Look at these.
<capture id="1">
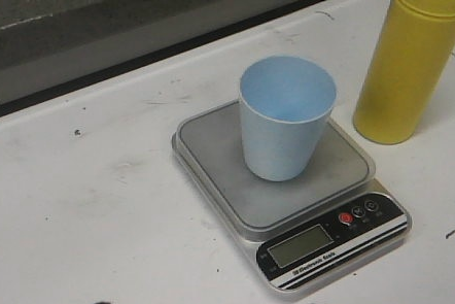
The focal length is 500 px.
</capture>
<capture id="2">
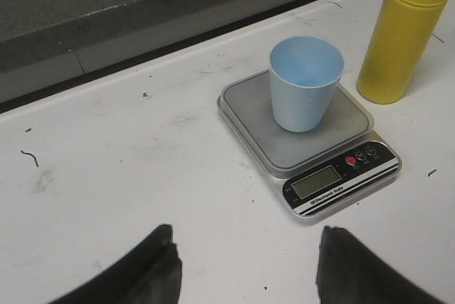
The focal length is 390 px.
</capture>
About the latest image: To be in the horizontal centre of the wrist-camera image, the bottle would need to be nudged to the left.
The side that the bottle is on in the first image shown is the right.
